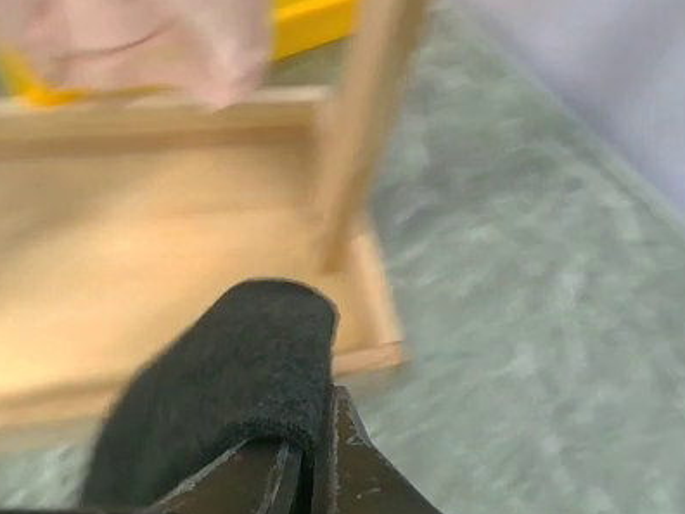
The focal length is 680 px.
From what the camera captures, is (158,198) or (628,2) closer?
(158,198)

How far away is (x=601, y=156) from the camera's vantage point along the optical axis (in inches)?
25.12

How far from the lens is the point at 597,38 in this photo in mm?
645

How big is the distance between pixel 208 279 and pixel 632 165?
42.2 cm

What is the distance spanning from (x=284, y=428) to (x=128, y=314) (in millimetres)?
382

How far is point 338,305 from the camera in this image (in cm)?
49.8

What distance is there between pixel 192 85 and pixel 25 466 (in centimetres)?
25.1

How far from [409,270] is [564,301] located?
0.131 metres

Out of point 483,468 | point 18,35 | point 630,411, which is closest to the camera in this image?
point 18,35

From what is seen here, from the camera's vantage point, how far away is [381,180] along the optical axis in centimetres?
57.3

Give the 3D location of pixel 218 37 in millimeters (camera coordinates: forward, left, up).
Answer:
(343, 61, 107)

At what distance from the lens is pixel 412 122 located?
2.010 ft

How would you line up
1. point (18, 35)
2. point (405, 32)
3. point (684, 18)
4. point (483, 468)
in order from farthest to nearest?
point (684, 18) > point (483, 468) > point (18, 35) > point (405, 32)

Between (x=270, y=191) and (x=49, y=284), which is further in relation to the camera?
(x=270, y=191)

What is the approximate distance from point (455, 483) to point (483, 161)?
28.7 cm

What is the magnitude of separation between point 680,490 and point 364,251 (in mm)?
293

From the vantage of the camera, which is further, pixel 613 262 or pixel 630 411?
pixel 613 262

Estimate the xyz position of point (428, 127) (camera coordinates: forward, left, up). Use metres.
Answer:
(0.613, -0.076, 0.114)

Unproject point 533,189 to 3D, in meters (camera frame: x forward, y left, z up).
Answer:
(0.600, -0.168, 0.058)

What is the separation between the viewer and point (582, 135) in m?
0.646

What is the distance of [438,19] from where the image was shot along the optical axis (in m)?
0.689

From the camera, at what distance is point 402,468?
17.76 inches

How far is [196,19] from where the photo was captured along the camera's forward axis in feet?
1.126
